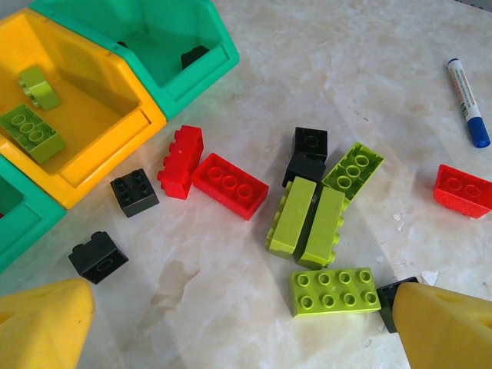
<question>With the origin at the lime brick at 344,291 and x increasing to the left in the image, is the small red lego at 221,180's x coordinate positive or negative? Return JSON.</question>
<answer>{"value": "positive"}</answer>
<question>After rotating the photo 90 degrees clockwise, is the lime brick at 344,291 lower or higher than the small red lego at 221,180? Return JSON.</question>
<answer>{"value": "lower"}</answer>
